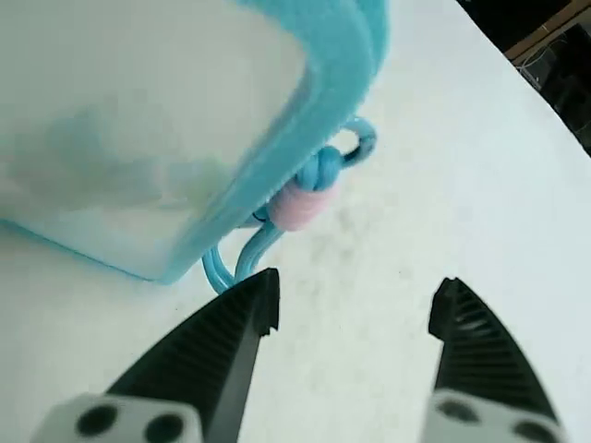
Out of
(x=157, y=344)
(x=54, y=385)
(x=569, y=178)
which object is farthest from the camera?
(x=569, y=178)

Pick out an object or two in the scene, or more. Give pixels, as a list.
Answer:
- clear blue-zippered pouch (139, 111)

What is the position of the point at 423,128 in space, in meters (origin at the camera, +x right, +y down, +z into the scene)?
(0.099, -0.077, 0.346)

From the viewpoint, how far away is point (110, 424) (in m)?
0.07

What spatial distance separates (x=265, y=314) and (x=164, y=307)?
12.7 centimetres

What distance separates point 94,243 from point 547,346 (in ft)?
1.13

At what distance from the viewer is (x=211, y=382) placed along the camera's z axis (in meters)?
0.09

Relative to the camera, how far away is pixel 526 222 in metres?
0.37

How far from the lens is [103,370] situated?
212 millimetres

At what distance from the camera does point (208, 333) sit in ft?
0.33

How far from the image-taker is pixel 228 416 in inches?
3.48

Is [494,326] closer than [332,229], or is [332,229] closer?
[494,326]

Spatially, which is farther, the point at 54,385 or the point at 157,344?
the point at 54,385

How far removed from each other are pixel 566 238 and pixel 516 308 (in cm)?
10.1

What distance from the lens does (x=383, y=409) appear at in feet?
0.88

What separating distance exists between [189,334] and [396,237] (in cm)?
22.9

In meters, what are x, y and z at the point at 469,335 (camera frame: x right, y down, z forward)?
(0.039, 0.027, 0.099)

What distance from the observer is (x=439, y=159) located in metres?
0.34
